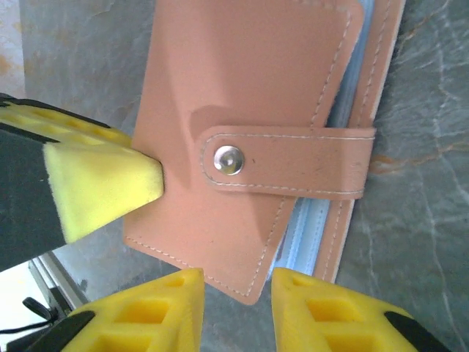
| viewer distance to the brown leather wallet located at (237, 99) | 92 millimetres. |
